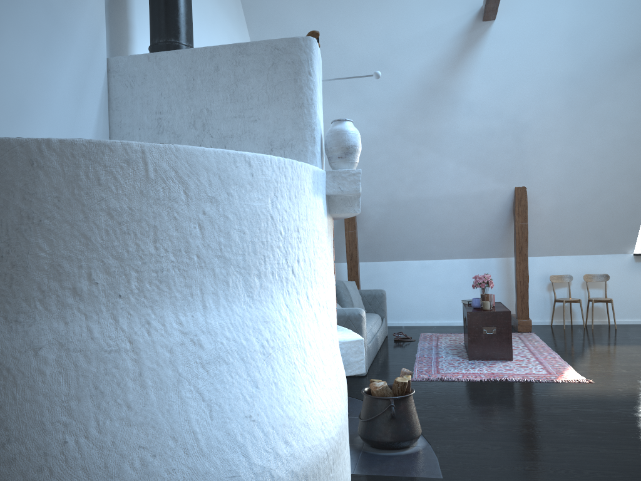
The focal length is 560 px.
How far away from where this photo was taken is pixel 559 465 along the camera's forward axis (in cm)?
290

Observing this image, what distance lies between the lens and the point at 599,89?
612cm

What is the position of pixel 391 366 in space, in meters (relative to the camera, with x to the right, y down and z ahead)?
(0.70, 1.23, 5.46)

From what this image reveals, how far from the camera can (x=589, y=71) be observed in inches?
237

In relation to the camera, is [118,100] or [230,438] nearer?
[230,438]

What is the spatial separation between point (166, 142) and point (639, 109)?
216 inches

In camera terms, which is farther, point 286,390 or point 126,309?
point 286,390

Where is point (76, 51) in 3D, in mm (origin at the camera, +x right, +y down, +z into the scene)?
(-1262, -978, 2866)

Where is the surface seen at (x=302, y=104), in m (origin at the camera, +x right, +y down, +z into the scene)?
(-0.10, -0.72, 2.93)

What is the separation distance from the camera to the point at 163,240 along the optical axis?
2.04m

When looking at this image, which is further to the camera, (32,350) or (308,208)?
(308,208)

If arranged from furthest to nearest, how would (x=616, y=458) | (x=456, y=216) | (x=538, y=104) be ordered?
1. (x=456, y=216)
2. (x=538, y=104)
3. (x=616, y=458)

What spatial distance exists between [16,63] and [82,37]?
0.56m

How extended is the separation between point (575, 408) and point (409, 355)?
2.23 meters

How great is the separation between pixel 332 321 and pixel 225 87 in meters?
1.38

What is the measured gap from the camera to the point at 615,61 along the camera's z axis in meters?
5.90

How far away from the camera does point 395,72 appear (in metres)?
6.30

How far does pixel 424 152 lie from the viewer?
272 inches

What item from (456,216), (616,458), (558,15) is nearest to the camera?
(616,458)

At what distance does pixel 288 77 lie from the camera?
2942 millimetres

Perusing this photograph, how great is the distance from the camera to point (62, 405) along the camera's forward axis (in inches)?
68.6

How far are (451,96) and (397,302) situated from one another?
3.13m

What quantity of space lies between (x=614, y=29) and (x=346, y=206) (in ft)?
14.4
